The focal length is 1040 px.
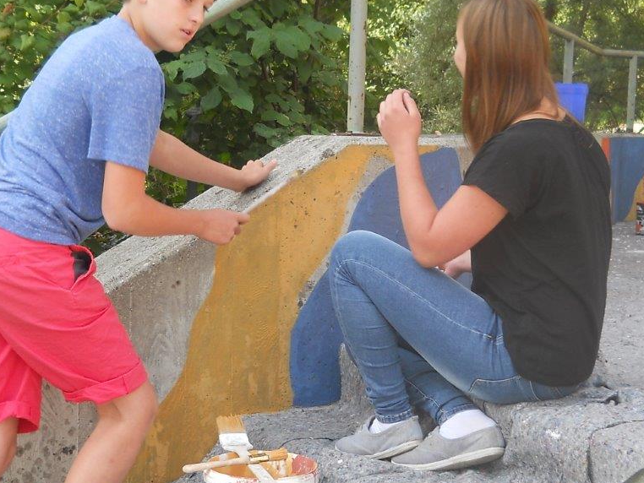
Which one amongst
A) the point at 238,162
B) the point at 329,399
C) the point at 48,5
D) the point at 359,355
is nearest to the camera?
the point at 359,355

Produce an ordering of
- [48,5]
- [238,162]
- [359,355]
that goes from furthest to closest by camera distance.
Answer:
[238,162]
[48,5]
[359,355]

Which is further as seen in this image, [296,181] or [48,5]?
[48,5]

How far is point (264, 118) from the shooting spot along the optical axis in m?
4.38

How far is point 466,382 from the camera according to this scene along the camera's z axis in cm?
256

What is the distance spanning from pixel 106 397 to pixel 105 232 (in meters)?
2.09

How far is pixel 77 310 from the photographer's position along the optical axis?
2.22 meters

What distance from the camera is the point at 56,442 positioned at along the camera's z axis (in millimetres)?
2748

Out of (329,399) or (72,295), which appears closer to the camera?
(72,295)

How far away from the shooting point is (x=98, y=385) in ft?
7.45

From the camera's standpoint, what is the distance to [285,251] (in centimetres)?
302

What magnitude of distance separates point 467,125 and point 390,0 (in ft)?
8.90

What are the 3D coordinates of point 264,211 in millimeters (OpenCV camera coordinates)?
(-167, -86, 2973)

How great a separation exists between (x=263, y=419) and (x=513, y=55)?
48.9 inches

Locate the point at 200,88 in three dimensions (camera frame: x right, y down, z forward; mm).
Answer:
(-500, -632, 4255)

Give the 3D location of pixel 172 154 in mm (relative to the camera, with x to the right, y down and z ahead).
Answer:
(-384, -223, 2658)

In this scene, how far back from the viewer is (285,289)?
3.03 meters

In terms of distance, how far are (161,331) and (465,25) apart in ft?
3.75

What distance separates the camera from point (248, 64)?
413 centimetres

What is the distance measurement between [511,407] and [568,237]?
1.45 ft

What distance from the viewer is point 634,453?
7.41 feet

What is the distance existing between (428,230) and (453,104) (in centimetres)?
905

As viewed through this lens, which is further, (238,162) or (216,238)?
(238,162)
